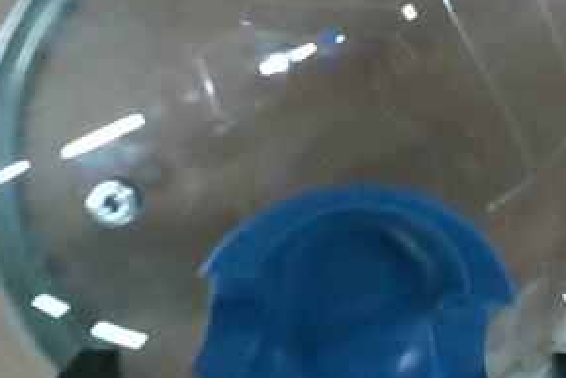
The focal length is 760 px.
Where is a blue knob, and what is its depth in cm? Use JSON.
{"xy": [341, 310], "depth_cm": 13.1}
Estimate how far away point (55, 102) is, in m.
0.171
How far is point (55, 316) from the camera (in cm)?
18.7
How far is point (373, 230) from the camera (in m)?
0.131
